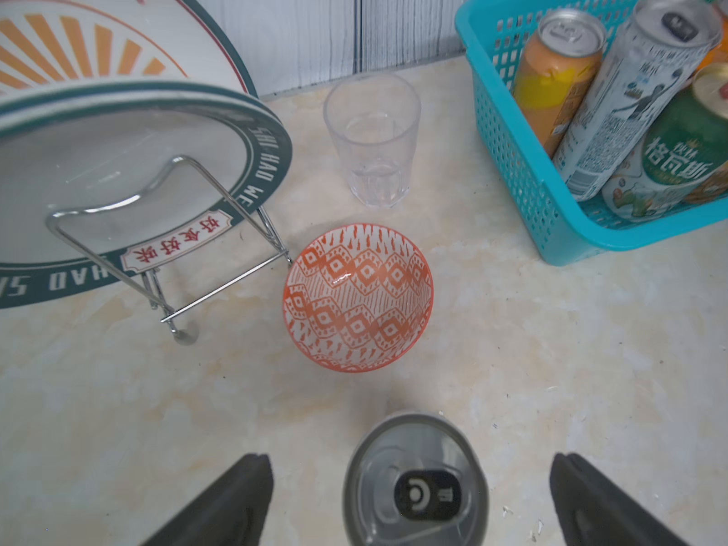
Give the pixel coordinates of the orange bowl.
<358, 298>
How far away from the viewer does the slim white can sit? Answer in centimeters. Digits only.
10.9
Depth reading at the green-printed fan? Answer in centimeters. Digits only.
not found
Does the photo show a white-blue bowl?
no
